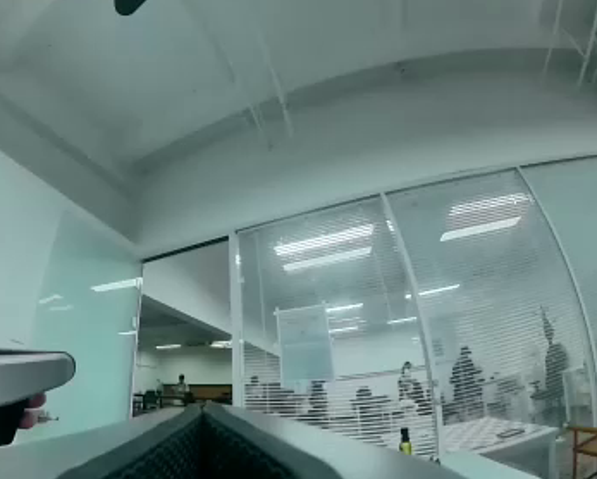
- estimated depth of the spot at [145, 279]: 2.16 meters.
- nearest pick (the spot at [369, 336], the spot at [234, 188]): The spot at [369, 336].
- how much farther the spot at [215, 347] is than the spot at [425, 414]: 1.99 meters.
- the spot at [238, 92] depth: 2.07 meters.
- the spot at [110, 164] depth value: 2.04 meters.
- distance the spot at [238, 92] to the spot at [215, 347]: 3.02 meters.
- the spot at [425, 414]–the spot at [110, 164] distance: 3.08 meters.
